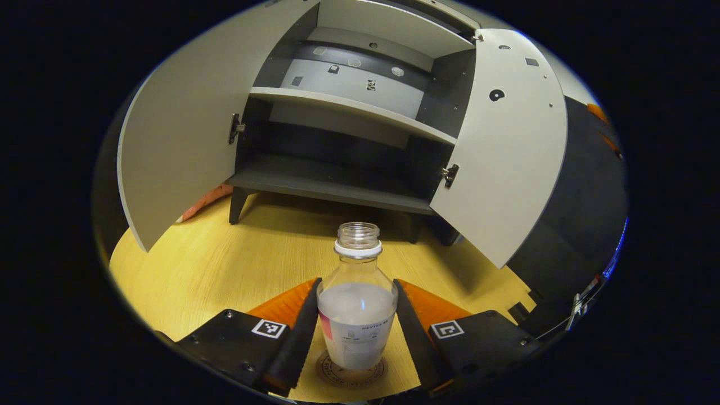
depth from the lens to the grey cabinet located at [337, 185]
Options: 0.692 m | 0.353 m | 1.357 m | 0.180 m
0.353 m
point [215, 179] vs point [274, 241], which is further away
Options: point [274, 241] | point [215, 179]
point [274, 241]
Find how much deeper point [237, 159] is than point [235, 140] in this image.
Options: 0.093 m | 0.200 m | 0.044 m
0.044 m
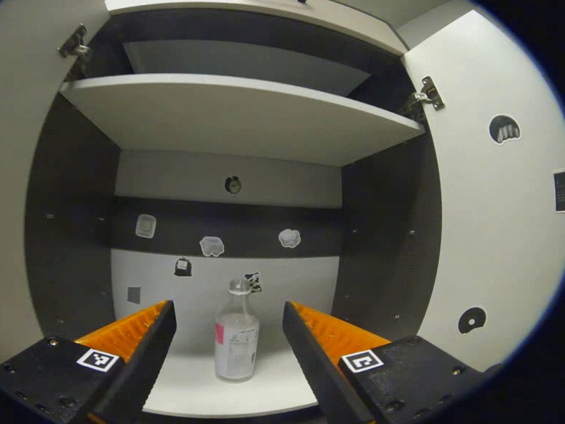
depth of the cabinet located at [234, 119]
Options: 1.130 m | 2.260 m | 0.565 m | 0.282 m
0.282 m
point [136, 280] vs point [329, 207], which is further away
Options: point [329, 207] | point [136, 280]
point [329, 207]
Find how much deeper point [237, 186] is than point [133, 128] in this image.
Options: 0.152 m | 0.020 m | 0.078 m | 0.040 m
0.152 m
